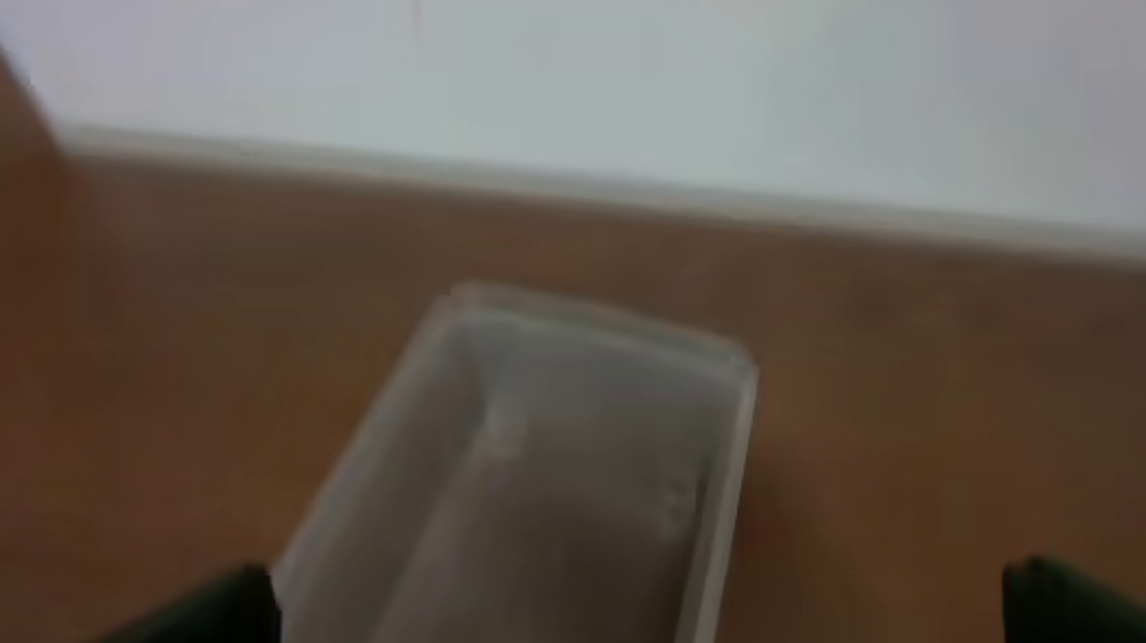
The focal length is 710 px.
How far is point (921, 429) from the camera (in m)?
0.493
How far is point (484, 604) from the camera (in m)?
0.394
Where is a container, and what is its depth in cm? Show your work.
Location: (497, 578)
Endpoints: (319, 498), (725, 565)
Apparent span = sqrt((725 - 319)^2 + (565 - 498)^2) = 411 px
Actual span: about 21.4 cm
Depth = focal length * actual span / apparent span = 710 * 21.4 / 411 = 37.0 cm
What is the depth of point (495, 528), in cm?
42.4
